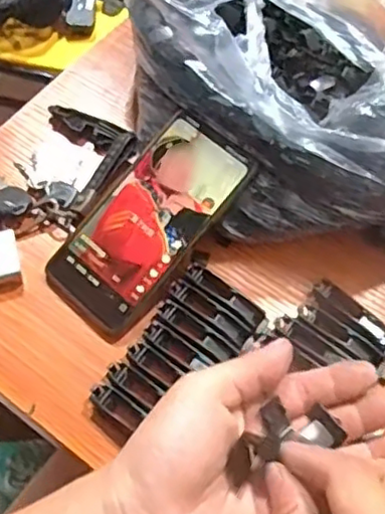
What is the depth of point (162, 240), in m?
0.475
